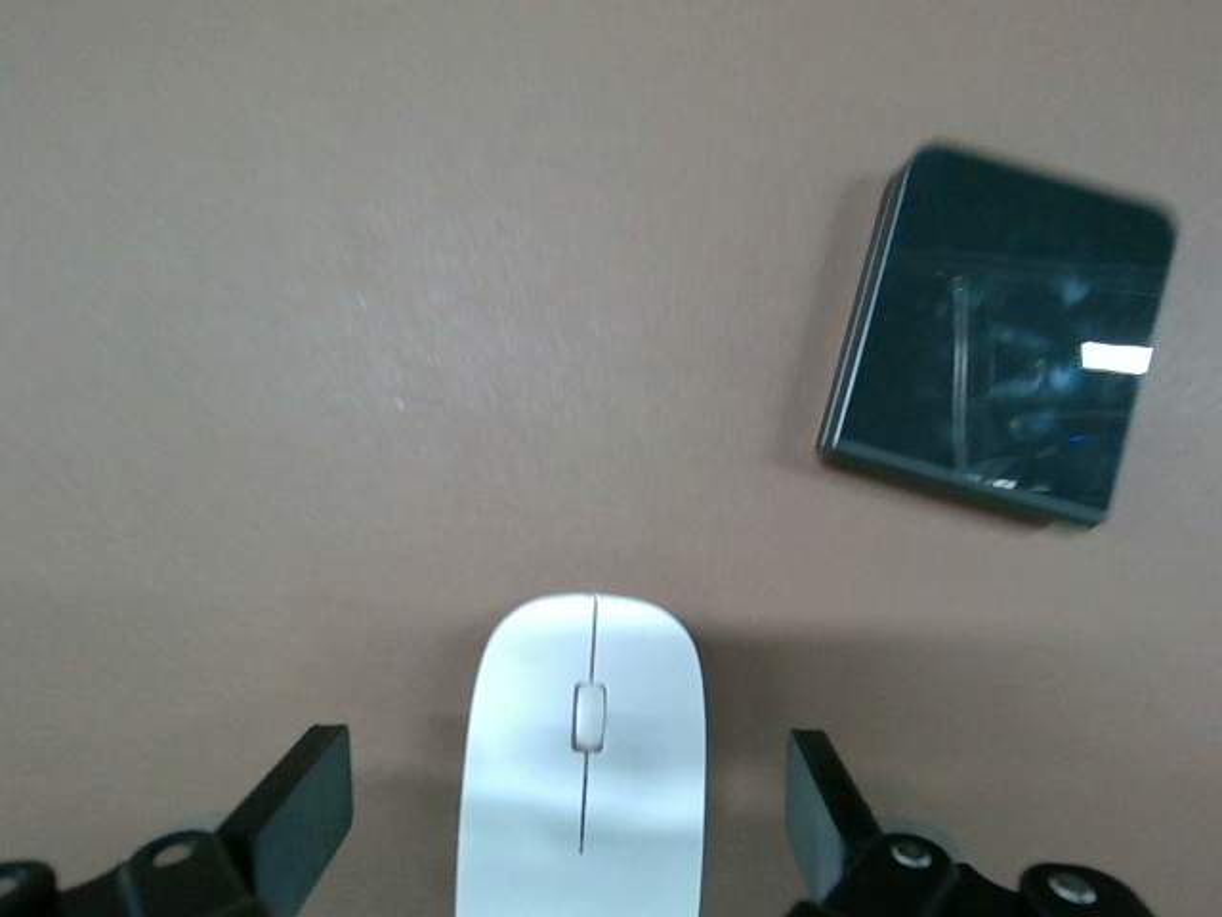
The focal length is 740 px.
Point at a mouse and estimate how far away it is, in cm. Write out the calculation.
Location: (583, 765)
Edge pixels: (464, 754), (705, 754)
Apparent size = 705 − 464 = 241 px
Actual size ≈ 5.5 cm
Distance from the camera = focal length × actual size / apparent size = 740 × 5.5 / 241 = 16.9 cm
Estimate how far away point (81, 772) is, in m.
0.189
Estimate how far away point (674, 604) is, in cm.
18.9
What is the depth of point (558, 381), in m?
0.189
